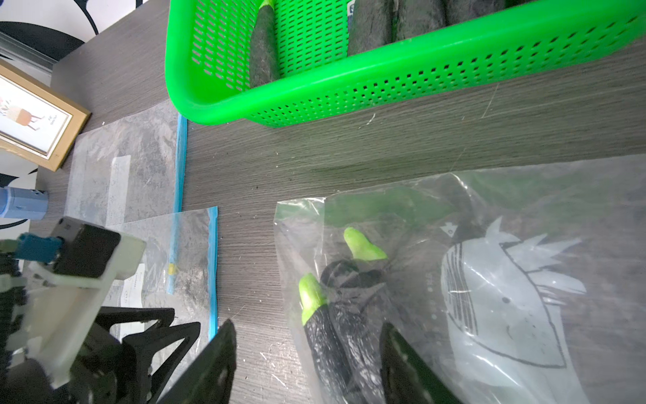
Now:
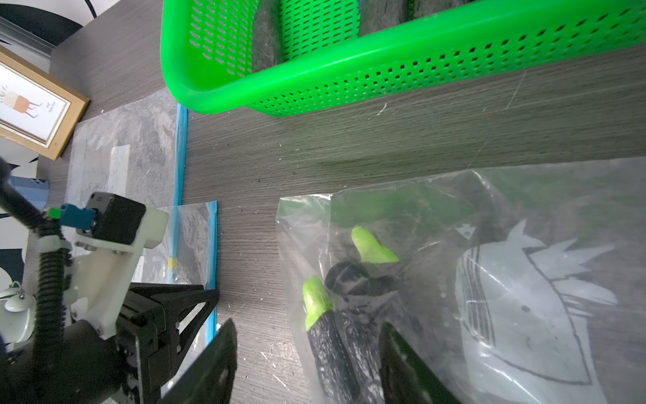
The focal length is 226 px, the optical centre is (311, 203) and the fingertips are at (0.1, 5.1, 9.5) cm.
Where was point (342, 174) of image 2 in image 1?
[335, 180]
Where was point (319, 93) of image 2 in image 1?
[312, 105]
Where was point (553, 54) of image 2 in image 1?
[519, 69]
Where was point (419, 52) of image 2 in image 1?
[398, 70]
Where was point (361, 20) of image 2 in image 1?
[350, 38]
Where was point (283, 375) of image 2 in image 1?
[282, 374]
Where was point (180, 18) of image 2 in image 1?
[183, 37]
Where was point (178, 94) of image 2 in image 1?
[182, 107]
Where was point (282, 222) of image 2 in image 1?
[280, 223]
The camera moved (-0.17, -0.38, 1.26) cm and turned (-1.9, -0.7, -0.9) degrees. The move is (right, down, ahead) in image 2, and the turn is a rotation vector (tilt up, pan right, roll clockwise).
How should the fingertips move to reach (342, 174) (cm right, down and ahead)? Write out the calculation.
Match in image 1: (335, 180)
Lens distortion: small
Corrected for the turn = (335, 180) rotated by (1.9, 0.7, 0.9) degrees = (338, 173)
Parallax in x = 338 − 342 = -4 px, too small to triangulate
Depth ≈ 20.8 cm
Right of the camera ≈ 2.9 cm
Down from the camera ≈ -2.5 cm
From the fingertips = (right, down, depth) − fingertips = (2.9, -2.5, 20.8) − (0.1, 5.1, 9.5) = (2.8, -7.6, 11.3) cm
Between the fingers? no
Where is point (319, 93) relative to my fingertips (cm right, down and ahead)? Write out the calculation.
Match in image 1: (312, 105)
Lens distortion: small
Corrected for the turn = (312, 105) rotated by (1.9, 0.7, 0.9) degrees = (316, 96)
Parallax in x = 316 − 319 = -3 px, too small to triangulate
Depth ≈ 17.8 cm
Right of the camera ≈ 0.6 cm
Down from the camera ≈ -8.1 cm
From the fingertips = (right, down, depth) − fingertips = (0.6, -8.1, 17.8) − (0.1, 5.1, 9.5) = (0.5, -13.2, 8.3) cm
Between the fingers? no
